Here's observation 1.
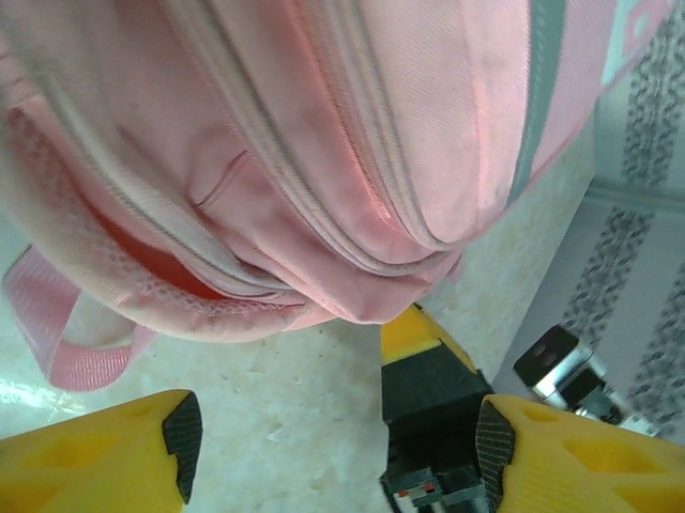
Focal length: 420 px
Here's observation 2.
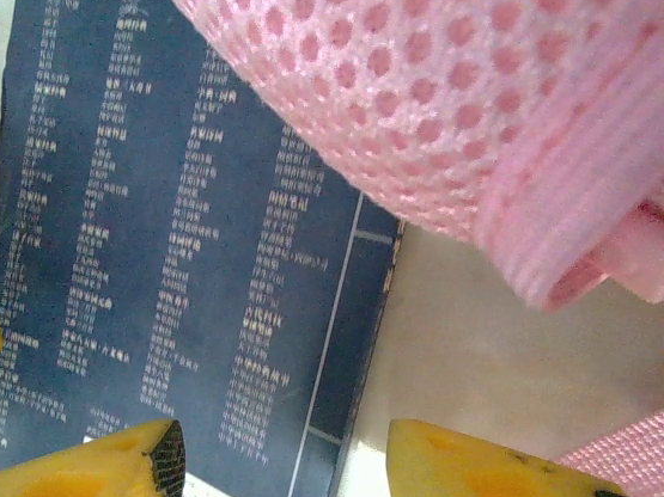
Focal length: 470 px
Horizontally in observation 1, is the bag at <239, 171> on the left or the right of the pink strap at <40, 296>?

right

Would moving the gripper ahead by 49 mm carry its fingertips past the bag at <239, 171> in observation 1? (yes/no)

no

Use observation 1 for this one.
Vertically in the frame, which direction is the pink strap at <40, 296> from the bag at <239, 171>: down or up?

down

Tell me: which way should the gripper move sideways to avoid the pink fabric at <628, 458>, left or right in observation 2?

left

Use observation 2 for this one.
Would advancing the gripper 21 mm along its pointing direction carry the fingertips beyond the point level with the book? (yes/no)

no

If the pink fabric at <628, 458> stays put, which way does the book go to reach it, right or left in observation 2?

right

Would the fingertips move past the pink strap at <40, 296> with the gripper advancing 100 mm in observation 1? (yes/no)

yes

